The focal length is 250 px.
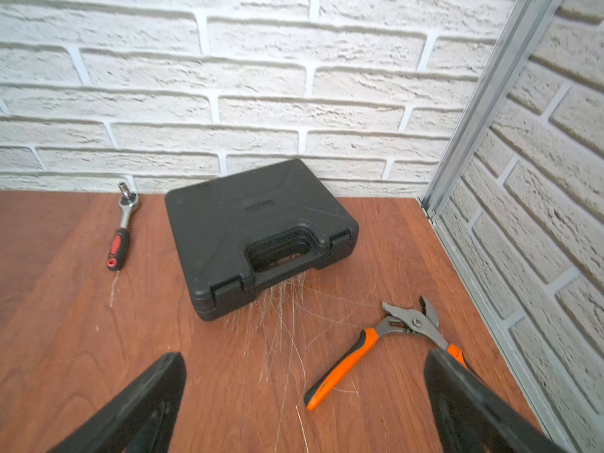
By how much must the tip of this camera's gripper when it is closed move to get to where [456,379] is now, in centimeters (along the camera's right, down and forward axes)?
(4.3, -0.6, -2.0)

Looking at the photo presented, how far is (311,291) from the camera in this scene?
346mm

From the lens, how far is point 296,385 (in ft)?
0.894

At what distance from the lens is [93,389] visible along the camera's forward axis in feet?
0.877

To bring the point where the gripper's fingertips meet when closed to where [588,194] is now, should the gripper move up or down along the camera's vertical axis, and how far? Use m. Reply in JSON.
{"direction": "up", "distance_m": 0.081}

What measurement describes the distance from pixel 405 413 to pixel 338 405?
7.0 centimetres

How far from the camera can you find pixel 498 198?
0.372 metres

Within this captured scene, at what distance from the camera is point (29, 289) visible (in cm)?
33.8

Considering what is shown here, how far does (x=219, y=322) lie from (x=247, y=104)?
29.8 cm

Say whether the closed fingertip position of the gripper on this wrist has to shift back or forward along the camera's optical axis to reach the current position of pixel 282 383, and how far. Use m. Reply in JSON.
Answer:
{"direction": "forward", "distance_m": 0.178}

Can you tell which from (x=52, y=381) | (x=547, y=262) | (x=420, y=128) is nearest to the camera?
(x=52, y=381)

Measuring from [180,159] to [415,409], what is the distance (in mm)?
475

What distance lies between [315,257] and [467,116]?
0.330 meters

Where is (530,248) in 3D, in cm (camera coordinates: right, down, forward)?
(30.1, 2.7, 32.4)

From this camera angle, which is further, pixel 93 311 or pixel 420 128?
pixel 420 128

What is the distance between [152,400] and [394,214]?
45.1cm

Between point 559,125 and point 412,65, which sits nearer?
point 559,125

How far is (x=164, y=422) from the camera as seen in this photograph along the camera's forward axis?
8.6cm

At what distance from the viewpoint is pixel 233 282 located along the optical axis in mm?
288

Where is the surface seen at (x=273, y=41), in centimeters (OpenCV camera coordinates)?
(-3.8, -23.4, 34.4)

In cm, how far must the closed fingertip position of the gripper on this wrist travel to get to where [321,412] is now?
20.6

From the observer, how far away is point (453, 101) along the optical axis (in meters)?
0.399

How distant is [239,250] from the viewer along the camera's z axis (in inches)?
12.13

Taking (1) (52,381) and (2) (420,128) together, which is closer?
(1) (52,381)

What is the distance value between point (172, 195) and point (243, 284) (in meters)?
0.181

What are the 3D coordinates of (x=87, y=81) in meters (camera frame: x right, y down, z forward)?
(-0.307, -0.194, 0.373)

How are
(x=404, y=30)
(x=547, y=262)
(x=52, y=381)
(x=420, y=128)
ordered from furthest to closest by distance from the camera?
1. (x=420, y=128)
2. (x=404, y=30)
3. (x=547, y=262)
4. (x=52, y=381)
